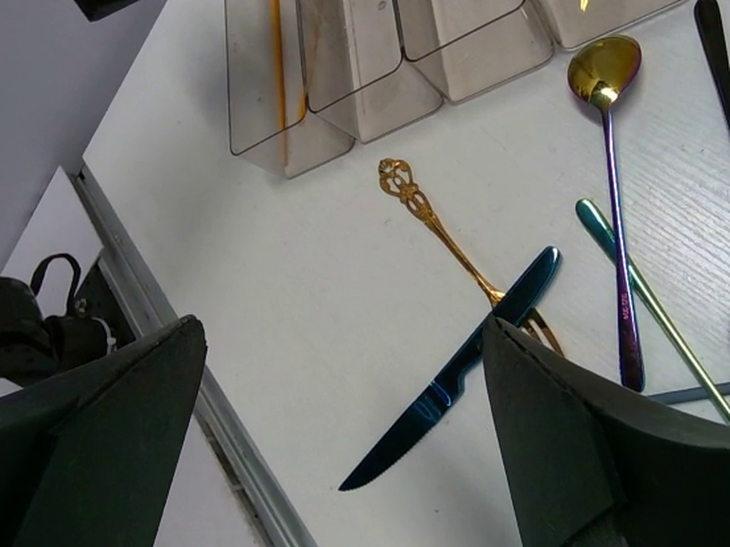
Query: Which one is more distant from the lens: point [242, 292] or point [679, 241]?
Result: Point [242, 292]
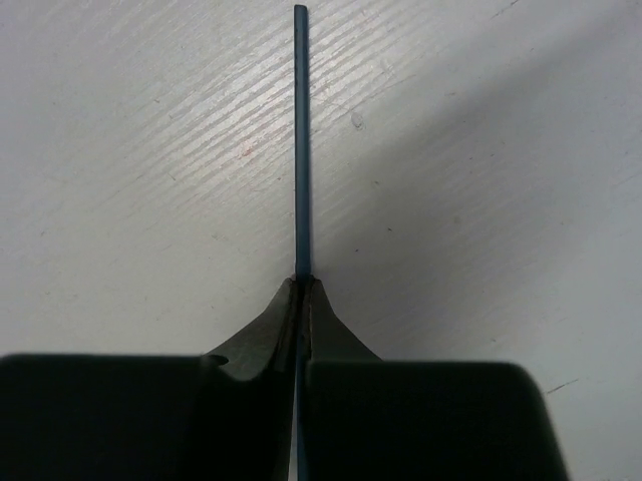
Query: Which one is more distant from the lens: point [240, 300] or point [373, 451]?
Result: Point [240, 300]
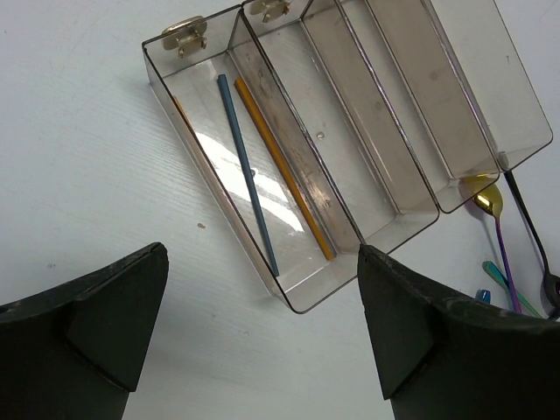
Query: Which one is more distant from the lens: point [429, 395] or point [227, 346]?
Result: Point [227, 346]
